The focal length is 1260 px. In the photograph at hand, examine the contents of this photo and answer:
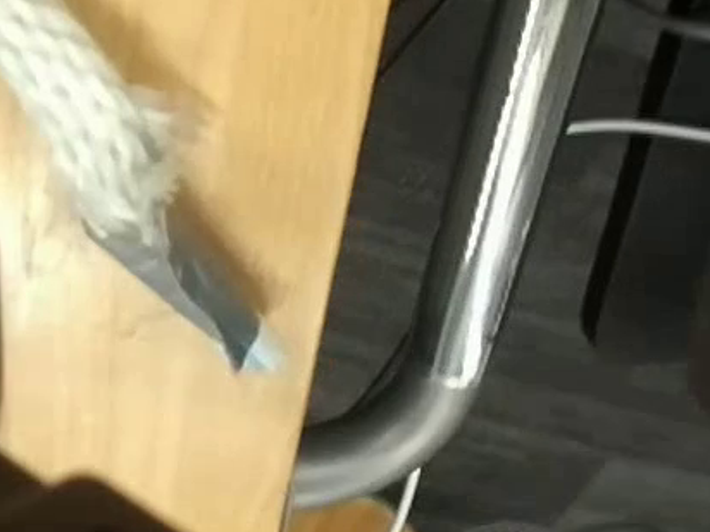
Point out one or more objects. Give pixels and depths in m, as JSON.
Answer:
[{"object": "metal rail", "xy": [550, 11], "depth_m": 0.306}]

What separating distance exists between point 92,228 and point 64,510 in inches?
6.73

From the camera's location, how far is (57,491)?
0.093 metres

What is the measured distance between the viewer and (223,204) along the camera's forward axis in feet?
0.918

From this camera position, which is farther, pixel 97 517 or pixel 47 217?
pixel 47 217

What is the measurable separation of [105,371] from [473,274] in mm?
103

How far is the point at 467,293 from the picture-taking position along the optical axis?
13.64 inches

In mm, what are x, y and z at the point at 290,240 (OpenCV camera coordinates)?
(-15, -6, 291)

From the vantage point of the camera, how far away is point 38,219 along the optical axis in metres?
0.267

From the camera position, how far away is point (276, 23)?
25.8 centimetres

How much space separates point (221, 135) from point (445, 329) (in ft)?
0.352

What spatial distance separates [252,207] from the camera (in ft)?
0.928

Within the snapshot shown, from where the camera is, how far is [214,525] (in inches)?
13.42

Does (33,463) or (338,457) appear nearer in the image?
(33,463)

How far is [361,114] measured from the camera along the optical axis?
0.910 ft

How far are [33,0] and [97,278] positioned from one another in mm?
75

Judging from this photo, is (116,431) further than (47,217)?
Yes

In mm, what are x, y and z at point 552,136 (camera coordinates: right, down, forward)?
(47, -32, 324)
